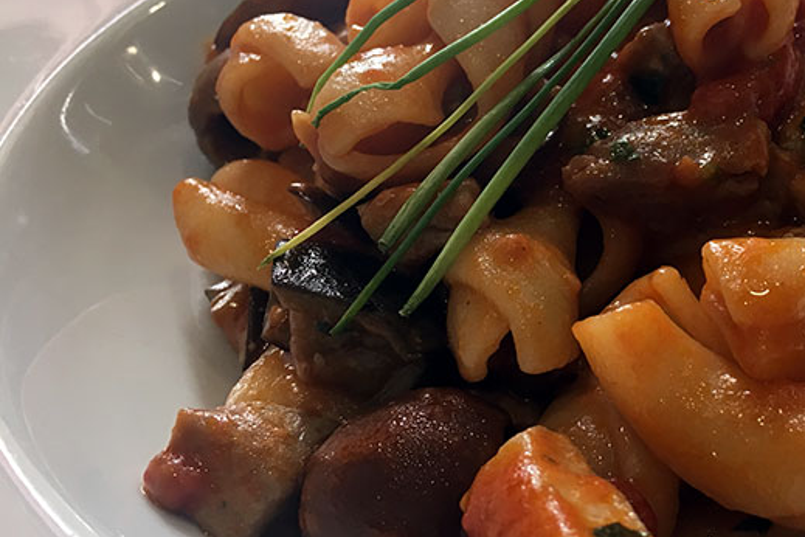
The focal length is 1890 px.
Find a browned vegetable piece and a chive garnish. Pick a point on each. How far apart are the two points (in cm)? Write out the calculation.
Browned vegetable piece: at (244, 452), depth ≈ 18.6 cm
Chive garnish: at (576, 59), depth ≈ 19.5 cm
Offset across the image ≈ 5.1 cm
Depth offset = 19.5 - 18.6 = 0.9 cm
Distance = √(offset across the image² + depth offset²) = √(5.1² + 0.9²) = 5.2 cm
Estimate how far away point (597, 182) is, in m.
0.19
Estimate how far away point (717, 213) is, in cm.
19.1
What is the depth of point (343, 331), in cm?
19.0
